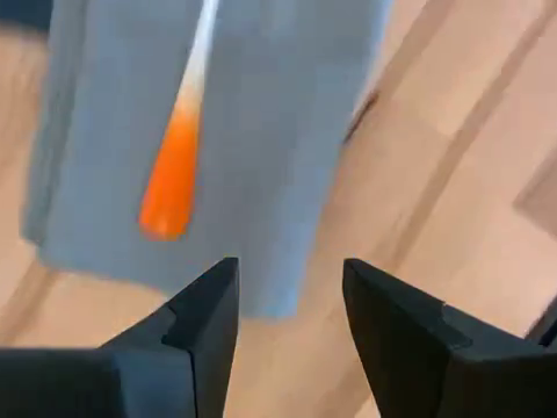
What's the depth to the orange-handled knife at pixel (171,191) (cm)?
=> Approx. 16.1 cm.
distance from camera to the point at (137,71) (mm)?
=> Approx. 152 mm.
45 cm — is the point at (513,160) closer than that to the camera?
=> Yes.
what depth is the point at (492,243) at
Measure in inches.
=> Approx. 7.6 in.
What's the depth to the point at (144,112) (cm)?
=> Approx. 15.1 cm.
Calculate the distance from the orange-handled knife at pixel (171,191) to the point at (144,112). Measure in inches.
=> Approx. 1.3 in.
